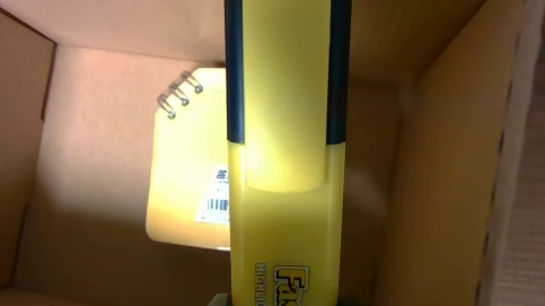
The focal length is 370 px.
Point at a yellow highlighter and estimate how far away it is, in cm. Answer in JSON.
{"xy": [288, 22], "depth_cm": 6.5}
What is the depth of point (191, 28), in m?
0.14
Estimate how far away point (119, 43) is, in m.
0.17
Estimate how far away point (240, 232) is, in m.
0.07
